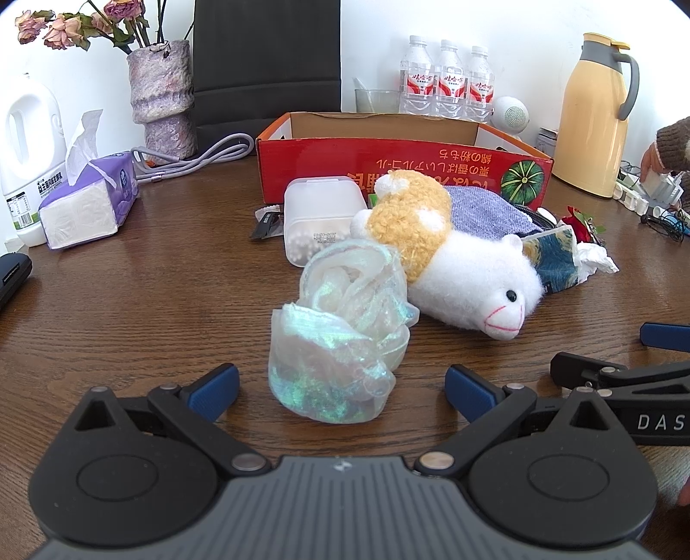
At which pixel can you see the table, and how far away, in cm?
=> (151, 302), 20.1 cm
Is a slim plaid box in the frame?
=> no
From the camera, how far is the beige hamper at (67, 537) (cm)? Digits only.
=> not in frame
